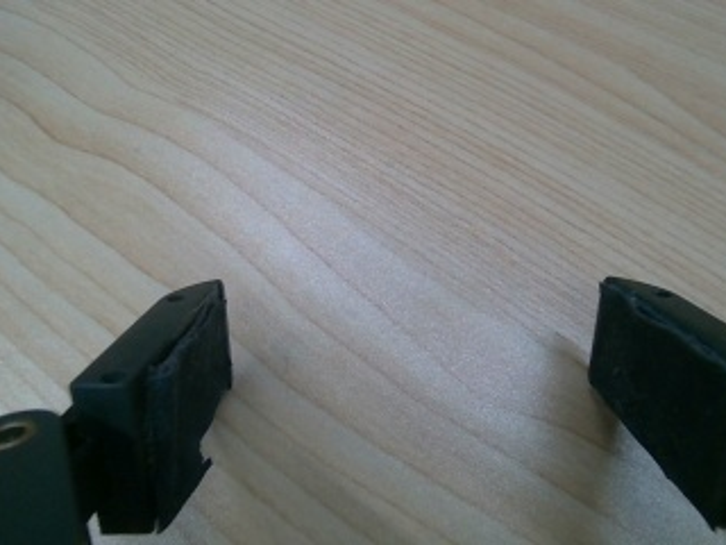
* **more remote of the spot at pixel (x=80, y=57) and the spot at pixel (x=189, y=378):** the spot at pixel (x=80, y=57)
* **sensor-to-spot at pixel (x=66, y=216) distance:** 4.9 inches
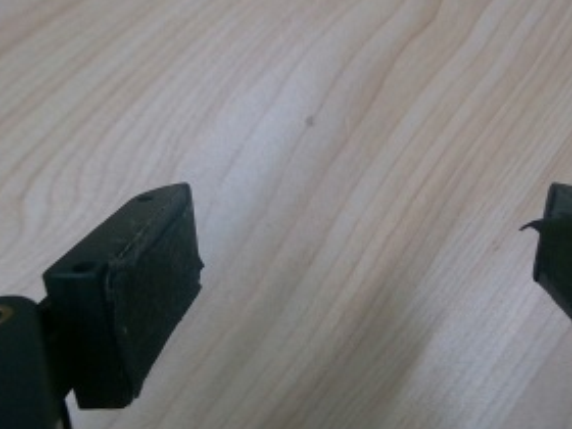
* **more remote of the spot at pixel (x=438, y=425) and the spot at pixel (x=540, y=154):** the spot at pixel (x=540, y=154)
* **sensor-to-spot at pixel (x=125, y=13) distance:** 6.8 inches
